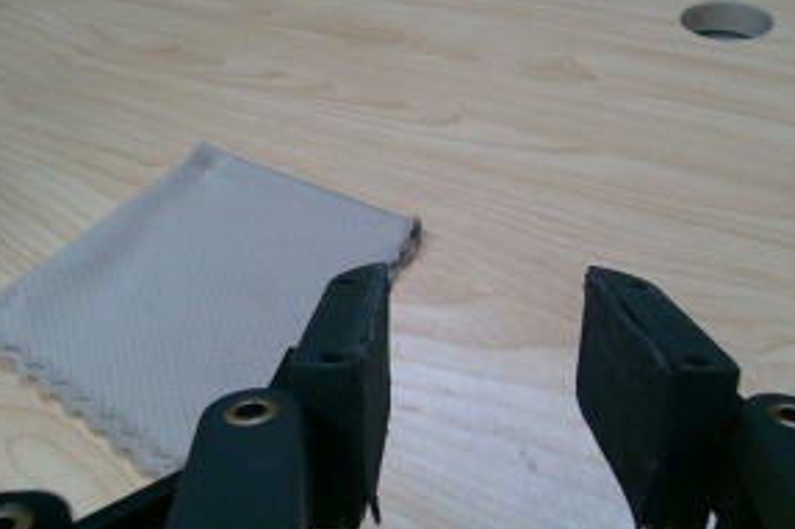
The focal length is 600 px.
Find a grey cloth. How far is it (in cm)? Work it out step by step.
Pixel: (150, 322)
Edges: (64, 400), (301, 183)
Apparent span = sqrt((301 - 64)**2 + (400 - 183)**2) = 321 px
Physical span ~ 12.7 cm
Depth = focal length * physical span / apparent span = 600 * 12.7 / 321 = 23.7 cm
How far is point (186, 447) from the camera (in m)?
0.187
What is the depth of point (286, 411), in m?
0.070
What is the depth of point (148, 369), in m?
0.209
